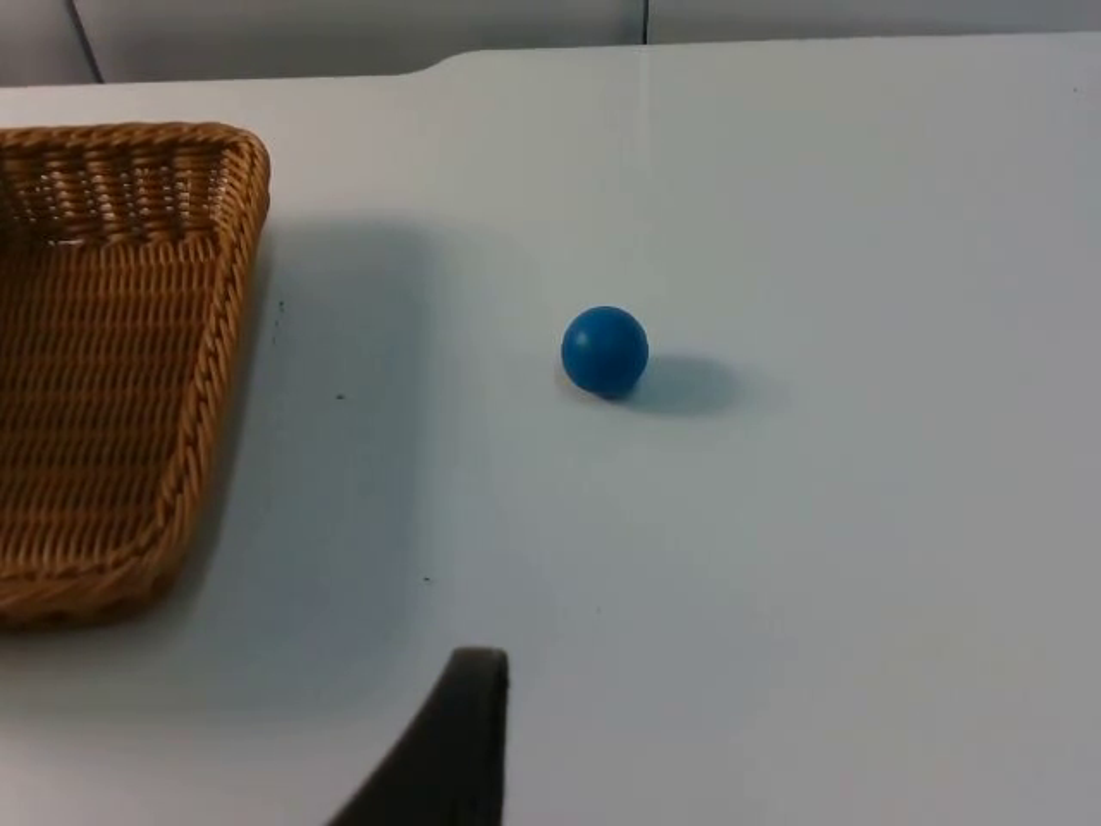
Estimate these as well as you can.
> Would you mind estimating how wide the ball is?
~4.1 centimeters
